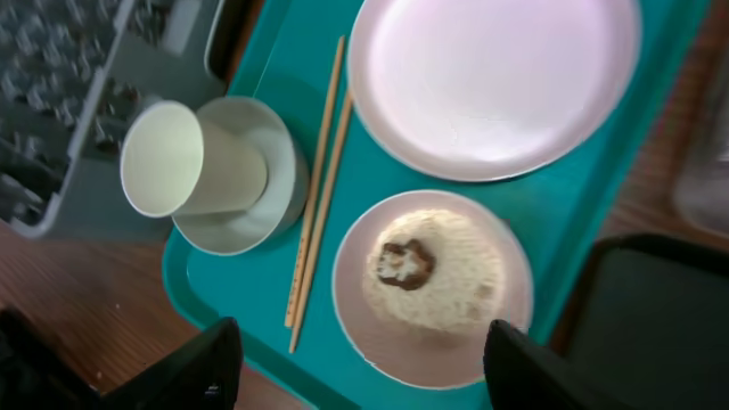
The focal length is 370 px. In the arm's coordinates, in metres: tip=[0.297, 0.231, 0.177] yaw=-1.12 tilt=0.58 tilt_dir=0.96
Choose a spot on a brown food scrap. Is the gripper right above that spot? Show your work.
Brown food scrap: pixel (406, 262)
Spot straight below the gripper: (432, 273)
Gap right in the picture ≈ -0.017 m
Gap up in the picture ≈ 0.006 m
Picture right, in the arm's axes = (cos(yaw), sin(yaw)) = (cos(-1.12), sin(-1.12)) = (0.436, -0.900)
Picture up, in the arm's axes = (-sin(yaw), cos(yaw)) = (0.900, 0.436)
Move = gap right × picture right + gap up × picture up = -0.017 × (0.436, -0.900) + 0.006 × (0.900, 0.436) = (-0.002, 0.018) m
New position = tip + move = (0.297, 0.231) + (-0.002, 0.018) = (0.295, 0.249) m
Length of the move = √((-0.002)² + 0.018²) = 0.018 m
Lined up (within 0.02 m)? 0.018 < 0.02, so yes
